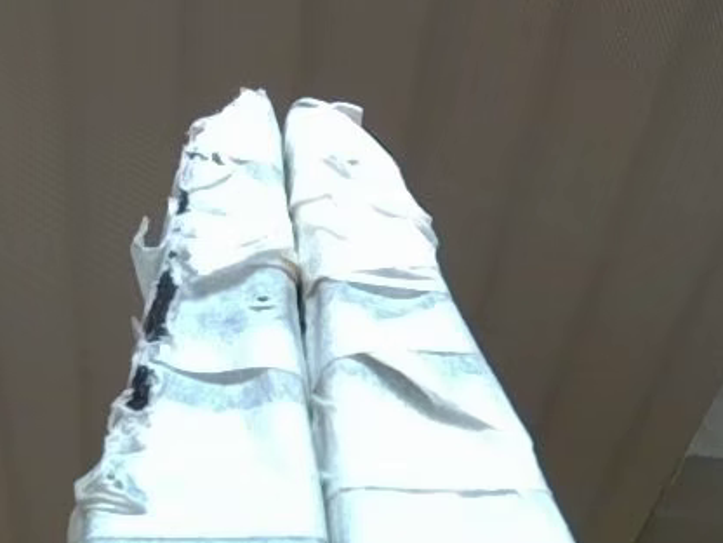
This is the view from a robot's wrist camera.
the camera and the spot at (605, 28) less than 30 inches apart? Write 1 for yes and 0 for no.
1

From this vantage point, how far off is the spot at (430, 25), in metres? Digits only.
0.406

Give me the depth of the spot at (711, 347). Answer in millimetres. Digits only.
545

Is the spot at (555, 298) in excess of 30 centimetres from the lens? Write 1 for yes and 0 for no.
1

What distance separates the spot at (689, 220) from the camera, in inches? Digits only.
19.1

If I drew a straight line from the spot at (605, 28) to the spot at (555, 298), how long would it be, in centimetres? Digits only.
14.0

